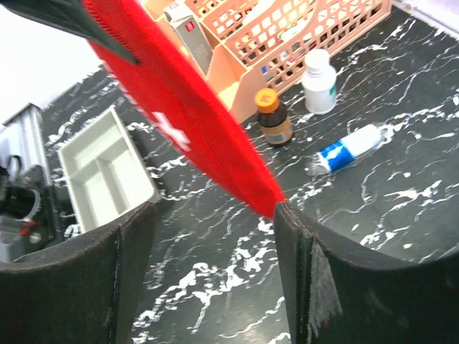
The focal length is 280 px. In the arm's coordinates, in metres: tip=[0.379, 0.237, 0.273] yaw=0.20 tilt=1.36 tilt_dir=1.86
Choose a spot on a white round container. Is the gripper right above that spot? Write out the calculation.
White round container: at (319, 77)
Going straight down, the gripper lands at: (288, 269)
Error right in the image ~ 0.077 m
Error up in the image ~ 0.224 m
Image right, in the arm's axes = (cos(yaw), sin(yaw)) = (cos(0.20), sin(0.20)) = (0.980, 0.199)
Image up, in the arm's axes = (-sin(yaw), cos(yaw)) = (-0.199, 0.980)
Move = error right * image right + error up * image up = 0.077 * (0.980, 0.199) + 0.224 * (-0.199, 0.980) = (0.031, 0.235) m
Target = tip + move = (0.379, 0.237) + (0.031, 0.235) = (0.410, 0.472) m
Length of the move = sqrt(0.031**2 + 0.235**2) = 0.237 m
Lined up (within 0.02 m)? 0.237 >= 0.02, so no
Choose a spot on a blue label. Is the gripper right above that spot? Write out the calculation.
Blue label: at (338, 157)
Going straight down, the gripper lands at: (288, 269)
Error right in the image ~ 0.084 m
Error up in the image ~ 0.133 m
Image right, in the arm's axes = (cos(yaw), sin(yaw)) = (cos(0.20), sin(0.20)) = (0.980, 0.199)
Image up, in the arm's axes = (-sin(yaw), cos(yaw)) = (-0.199, 0.980)
Move = error right * image right + error up * image up = 0.084 * (0.980, 0.199) + 0.133 * (-0.199, 0.980) = (0.056, 0.147) m
Target = tip + move = (0.379, 0.237) + (0.056, 0.147) = (0.435, 0.384) m
Length of the move = sqrt(0.056**2 + 0.147**2) = 0.157 m
Lined up (within 0.02 m)? 0.157 >= 0.02, so no
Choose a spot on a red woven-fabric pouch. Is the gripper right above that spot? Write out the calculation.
Red woven-fabric pouch: at (165, 85)
Going straight down, the gripper lands at: (288, 269)
Error right in the image ~ -0.014 m
Error up in the image ~ 0.057 m
Image right, in the arm's axes = (cos(yaw), sin(yaw)) = (cos(0.20), sin(0.20)) = (0.980, 0.199)
Image up, in the arm's axes = (-sin(yaw), cos(yaw)) = (-0.199, 0.980)
Move = error right * image right + error up * image up = -0.014 * (0.980, 0.199) + 0.057 * (-0.199, 0.980) = (-0.025, 0.053) m
Target = tip + move = (0.379, 0.237) + (-0.025, 0.053) = (0.354, 0.290) m
Length of the move = sqrt((-0.025)**2 + 0.053**2) = 0.059 m
Lined up (within 0.02 m)? 0.059 >= 0.02, so no
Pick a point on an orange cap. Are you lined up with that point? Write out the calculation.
Orange cap: at (267, 99)
Going straight down, the gripper lands at: (288, 269)
Error right in the image ~ 0.008 m, after correcting for the viewing angle (in raw pixels, the point is left of the landing spot)
Error up in the image ~ 0.191 m
Image right, in the arm's axes = (cos(yaw), sin(yaw)) = (cos(0.20), sin(0.20)) = (0.980, 0.199)
Image up, in the arm's axes = (-sin(yaw), cos(yaw)) = (-0.199, 0.980)
Move = error right * image right + error up * image up = 0.008 * (0.980, 0.199) + 0.191 * (-0.199, 0.980) = (-0.030, 0.189) m
Target = tip + move = (0.379, 0.237) + (-0.030, 0.189) = (0.349, 0.426) m
Length of the move = sqrt((-0.030)**2 + 0.189**2) = 0.191 m
Lined up (within 0.02 m)? 0.191 >= 0.02, so no
